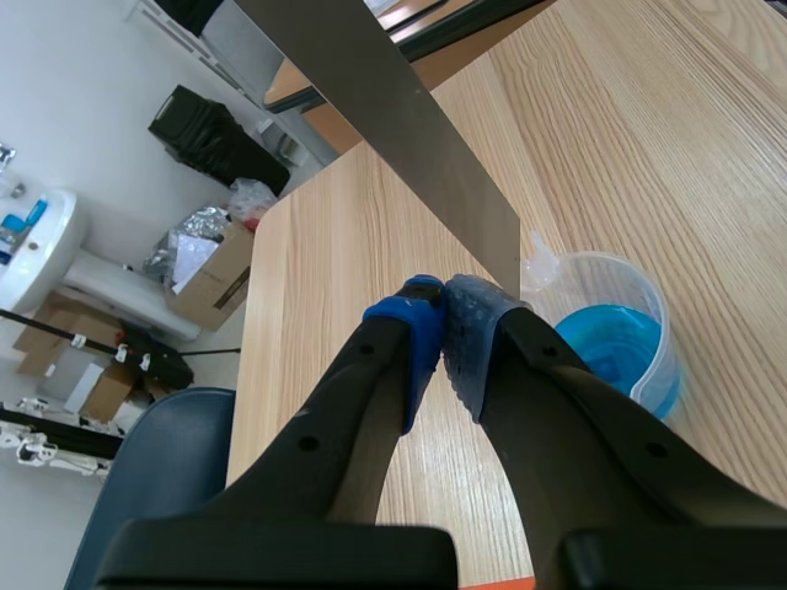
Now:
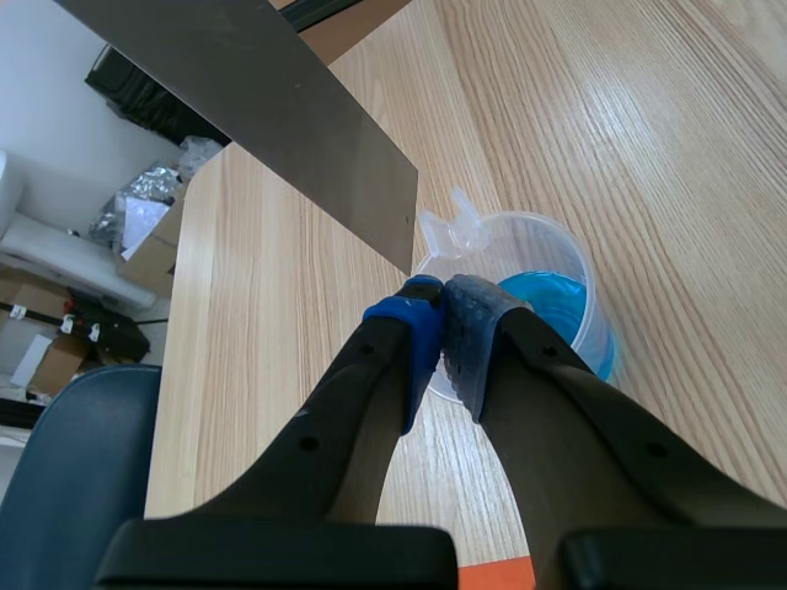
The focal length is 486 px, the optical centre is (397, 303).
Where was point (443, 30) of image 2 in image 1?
[502, 88]
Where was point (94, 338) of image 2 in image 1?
[144, 367]
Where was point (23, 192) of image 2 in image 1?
[87, 230]
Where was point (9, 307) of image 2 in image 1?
[70, 336]
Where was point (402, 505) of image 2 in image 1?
[478, 519]
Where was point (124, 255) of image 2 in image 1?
[175, 288]
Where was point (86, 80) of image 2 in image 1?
[149, 128]
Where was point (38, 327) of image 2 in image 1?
[92, 356]
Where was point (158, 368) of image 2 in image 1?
[231, 392]
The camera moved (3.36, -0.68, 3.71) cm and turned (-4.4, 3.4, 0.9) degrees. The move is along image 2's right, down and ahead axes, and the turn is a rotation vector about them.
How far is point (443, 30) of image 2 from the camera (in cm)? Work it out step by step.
Same point in image 1: (502, 88)
Lens distortion: small
With the camera's turn undone = (502, 88) rotated by (4.4, -3.4, -0.9) degrees = (472, 43)
Disparity in x = 472 - 443 = 29 px
Pixels from centre = 472 - 397 = 75 px
Depth = (focal length * move right - pixels from centre * move ahead) / disparity = (486 * 3.36 - 75 * 3.71) / 29 = (1632.96 - 278.25) / 29 = 1354.71 / 29 = 46.7 cm
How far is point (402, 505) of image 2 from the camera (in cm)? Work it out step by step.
Same point in image 1: (478, 519)
Lens distortion: small
With the camera's turn undone = (478, 519) rotated by (4.4, -3.4, -0.9) degrees = (450, 473)
Disparity in x = 450 - 402 = 48 px
Pixels from centre = 450 - 397 = 53 px
Depth = (focal length * move right - pixels from centre * move ahead) / disparity = (486 * 3.36 - 53 * 3.71) / 48 = (1632.96 - 196.63) / 48 = 1436.33 / 48 = 29.9 cm
